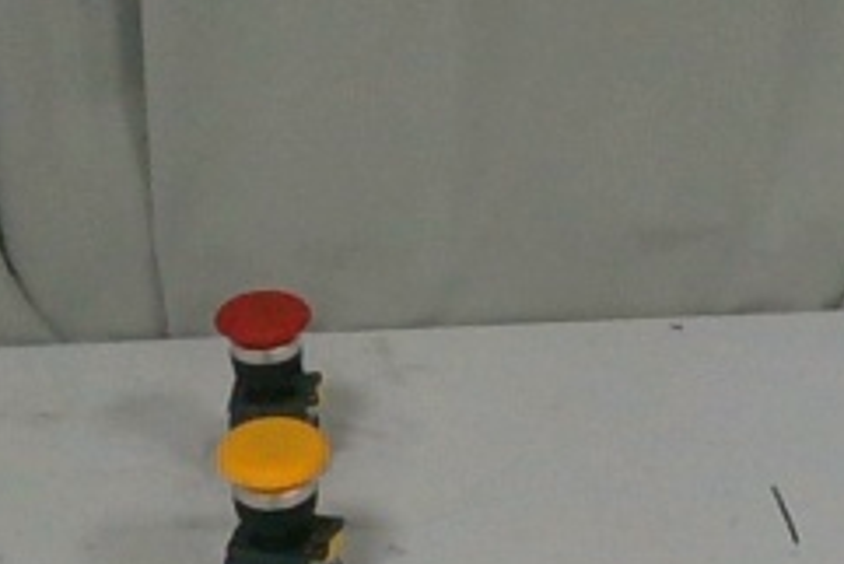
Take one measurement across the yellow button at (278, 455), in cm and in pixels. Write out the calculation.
Actual span ≈ 3.6 cm
Endpoints: (218, 455), (327, 455)
Span in pixels = 327 - 218 = 109 px
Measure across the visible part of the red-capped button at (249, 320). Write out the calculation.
Actual span ≈ 3.7 cm
Endpoints: (215, 320), (309, 320)
Span in pixels = 309 - 215 = 94 px
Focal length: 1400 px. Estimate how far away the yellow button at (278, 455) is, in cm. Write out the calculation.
Distance = focal length * actual span / span in pixels = 1400 * 3.6 / 109 = 46.2 cm
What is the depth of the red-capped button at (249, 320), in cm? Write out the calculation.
Distance = focal length * actual span / span in pixels = 1400 * 3.7 / 94 = 55.1 cm
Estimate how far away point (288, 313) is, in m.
0.55
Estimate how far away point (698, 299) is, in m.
0.68
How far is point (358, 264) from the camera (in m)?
0.66
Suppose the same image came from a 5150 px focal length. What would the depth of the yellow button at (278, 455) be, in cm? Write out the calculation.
Distance = focal length * actual span / span in pixels = 5150 * 3.6 / 109 = 170.1 cm
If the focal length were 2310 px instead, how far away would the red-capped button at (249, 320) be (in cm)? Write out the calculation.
Distance = focal length * actual span / span in pixels = 2310 * 3.7 / 94 = 90.9 cm
